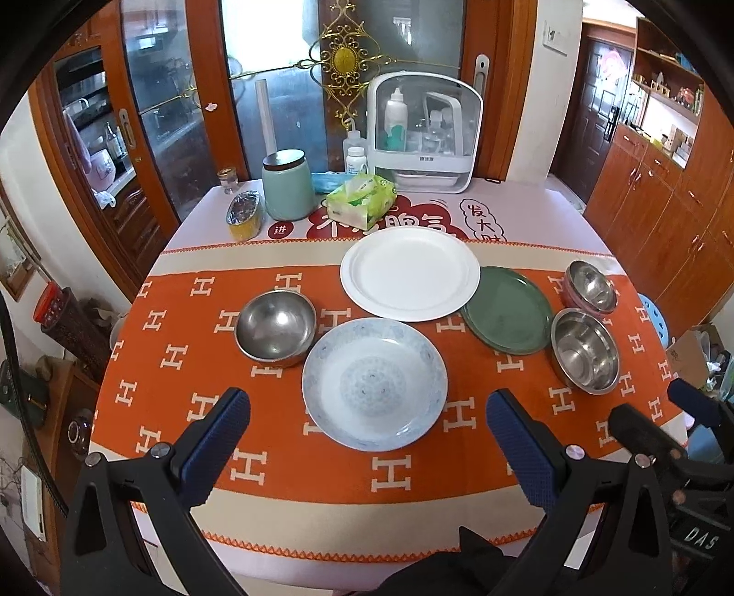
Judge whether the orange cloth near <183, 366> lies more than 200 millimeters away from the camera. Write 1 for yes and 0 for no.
1

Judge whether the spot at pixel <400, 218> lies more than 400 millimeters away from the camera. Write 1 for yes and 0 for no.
1

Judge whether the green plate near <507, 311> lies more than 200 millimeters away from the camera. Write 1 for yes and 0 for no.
1

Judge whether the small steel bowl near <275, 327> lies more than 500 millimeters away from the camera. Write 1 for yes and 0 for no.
0

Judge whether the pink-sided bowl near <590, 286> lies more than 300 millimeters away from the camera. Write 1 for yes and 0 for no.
1

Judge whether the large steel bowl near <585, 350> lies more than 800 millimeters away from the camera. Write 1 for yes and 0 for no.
0

